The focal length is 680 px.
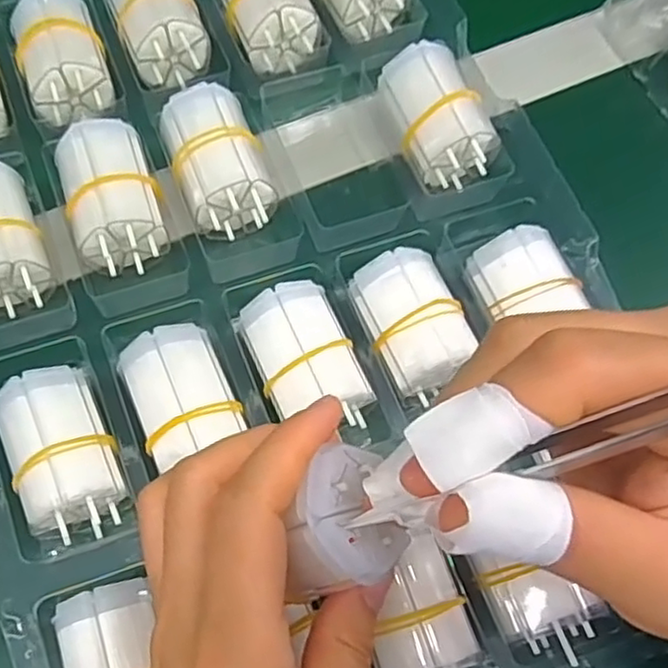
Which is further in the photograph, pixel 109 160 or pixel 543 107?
pixel 543 107

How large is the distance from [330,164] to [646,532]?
25.0cm

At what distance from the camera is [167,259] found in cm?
31.3

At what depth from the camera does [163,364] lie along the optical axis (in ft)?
0.851

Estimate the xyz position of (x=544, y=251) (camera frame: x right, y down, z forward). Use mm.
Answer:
(88, -33, 308)

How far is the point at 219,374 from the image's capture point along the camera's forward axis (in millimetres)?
271

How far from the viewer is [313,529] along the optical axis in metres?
0.169

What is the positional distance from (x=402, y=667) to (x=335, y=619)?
0.201 ft

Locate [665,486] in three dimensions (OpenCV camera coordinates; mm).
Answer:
(73, 35, 155)

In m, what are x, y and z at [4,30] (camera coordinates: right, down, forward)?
(-0.164, -0.147, 0.345)

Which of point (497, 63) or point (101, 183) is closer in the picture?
point (101, 183)

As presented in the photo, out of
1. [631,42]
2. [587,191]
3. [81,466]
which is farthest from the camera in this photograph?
[587,191]

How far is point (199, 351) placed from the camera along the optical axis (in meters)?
0.270

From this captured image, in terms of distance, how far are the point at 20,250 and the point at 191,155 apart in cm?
8.4

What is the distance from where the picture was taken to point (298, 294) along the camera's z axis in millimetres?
283

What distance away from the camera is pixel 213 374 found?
0.882 feet

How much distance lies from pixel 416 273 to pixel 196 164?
0.348 feet

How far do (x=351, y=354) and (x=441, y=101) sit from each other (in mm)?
131

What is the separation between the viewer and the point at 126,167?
298mm

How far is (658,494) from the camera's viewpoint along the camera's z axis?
0.156 m

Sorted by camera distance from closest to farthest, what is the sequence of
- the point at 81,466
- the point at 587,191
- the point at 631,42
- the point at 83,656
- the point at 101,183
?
1. the point at 83,656
2. the point at 81,466
3. the point at 101,183
4. the point at 631,42
5. the point at 587,191

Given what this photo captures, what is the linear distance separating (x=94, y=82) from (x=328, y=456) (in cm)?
23.7
